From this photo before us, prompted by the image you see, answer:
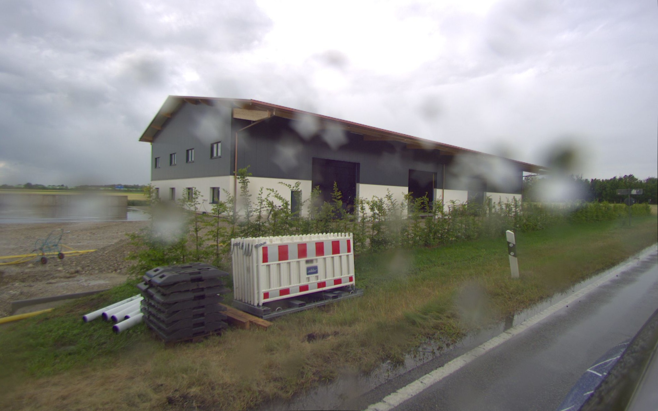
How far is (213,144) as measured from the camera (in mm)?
27242

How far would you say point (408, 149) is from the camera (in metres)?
38.1

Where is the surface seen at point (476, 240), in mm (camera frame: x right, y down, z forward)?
(6108, 1507, 13715)

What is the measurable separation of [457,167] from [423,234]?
36645mm

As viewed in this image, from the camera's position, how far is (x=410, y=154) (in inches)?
1509

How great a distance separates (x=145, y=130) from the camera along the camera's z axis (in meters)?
38.9

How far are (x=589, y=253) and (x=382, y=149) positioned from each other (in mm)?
27356

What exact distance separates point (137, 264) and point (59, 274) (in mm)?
4026

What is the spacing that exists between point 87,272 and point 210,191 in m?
18.9

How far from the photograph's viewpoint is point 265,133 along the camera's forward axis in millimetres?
26212

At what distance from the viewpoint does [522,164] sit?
54.6 meters

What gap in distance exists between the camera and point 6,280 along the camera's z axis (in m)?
8.39

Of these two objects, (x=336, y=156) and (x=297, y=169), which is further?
(x=336, y=156)

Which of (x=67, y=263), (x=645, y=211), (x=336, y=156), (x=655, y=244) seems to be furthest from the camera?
(x=645, y=211)

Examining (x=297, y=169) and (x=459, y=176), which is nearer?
(x=297, y=169)

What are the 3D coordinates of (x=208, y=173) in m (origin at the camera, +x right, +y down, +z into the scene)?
(-9.33, -2.16, 27.40)

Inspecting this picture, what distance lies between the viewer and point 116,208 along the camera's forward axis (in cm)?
3964

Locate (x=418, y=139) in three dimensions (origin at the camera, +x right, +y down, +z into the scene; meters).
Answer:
(8.55, -5.44, 30.89)

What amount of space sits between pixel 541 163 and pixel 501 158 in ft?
41.0

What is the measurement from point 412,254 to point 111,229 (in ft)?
46.7

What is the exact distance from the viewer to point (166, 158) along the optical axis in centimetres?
3603

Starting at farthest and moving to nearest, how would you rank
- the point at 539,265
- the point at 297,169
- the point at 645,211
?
the point at 645,211, the point at 297,169, the point at 539,265

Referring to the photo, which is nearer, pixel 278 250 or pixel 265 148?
pixel 278 250
